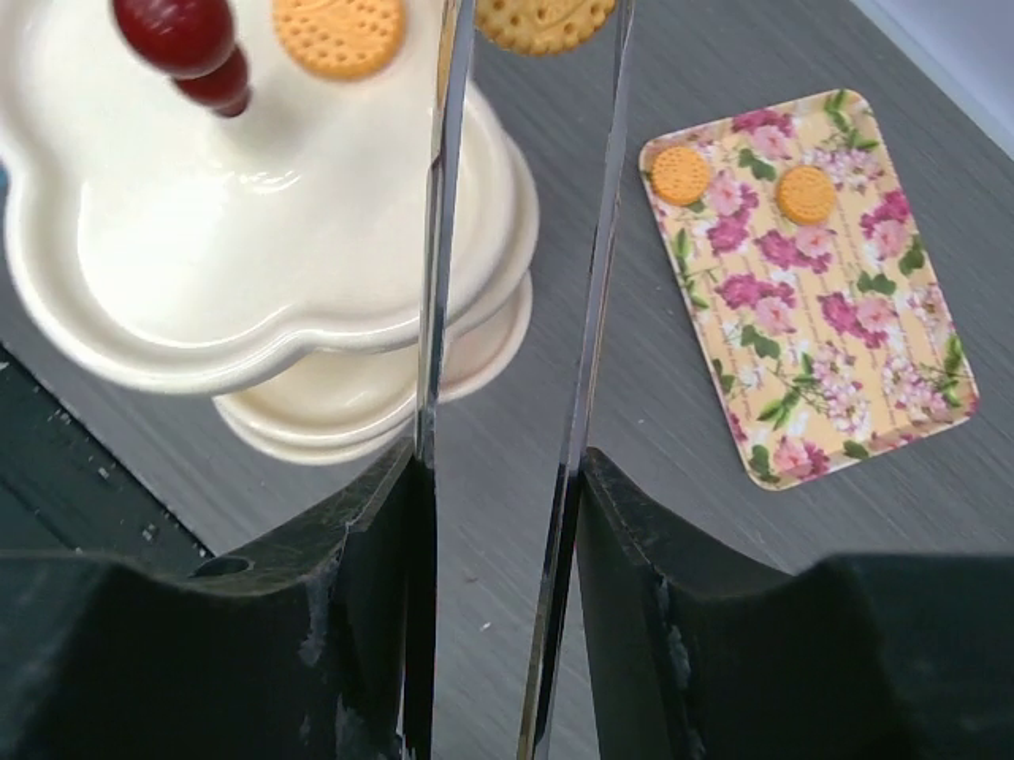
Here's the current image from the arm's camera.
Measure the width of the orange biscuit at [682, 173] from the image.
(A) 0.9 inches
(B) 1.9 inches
(B) 1.9 inches
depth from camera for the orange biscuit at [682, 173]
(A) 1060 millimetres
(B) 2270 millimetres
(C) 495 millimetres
(C) 495 millimetres
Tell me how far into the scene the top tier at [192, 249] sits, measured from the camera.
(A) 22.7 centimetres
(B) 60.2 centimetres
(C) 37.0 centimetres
(A) 22.7 centimetres
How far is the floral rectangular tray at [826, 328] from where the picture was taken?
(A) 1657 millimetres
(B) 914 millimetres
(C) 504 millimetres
(C) 504 millimetres
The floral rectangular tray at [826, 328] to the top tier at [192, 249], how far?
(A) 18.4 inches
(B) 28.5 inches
(A) 18.4 inches
